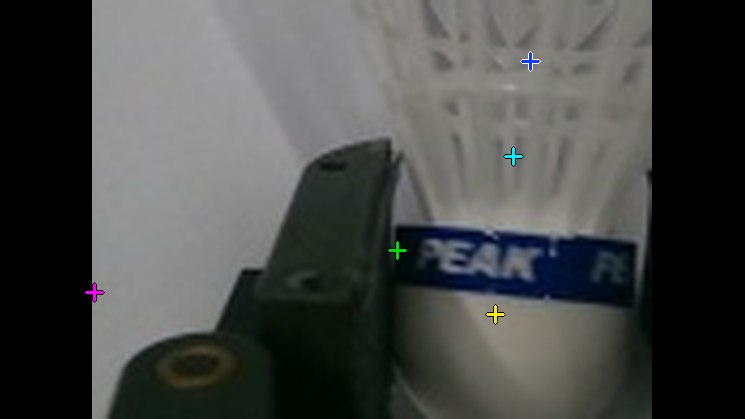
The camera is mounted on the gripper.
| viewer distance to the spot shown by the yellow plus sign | 7.9 centimetres |
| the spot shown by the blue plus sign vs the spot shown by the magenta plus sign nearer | the spot shown by the blue plus sign |
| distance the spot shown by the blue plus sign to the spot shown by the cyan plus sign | 0.8 centimetres |
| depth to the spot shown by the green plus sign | 8.3 centimetres |
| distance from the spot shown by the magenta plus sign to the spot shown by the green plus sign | 5.3 centimetres |
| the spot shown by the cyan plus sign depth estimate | 7.8 centimetres |
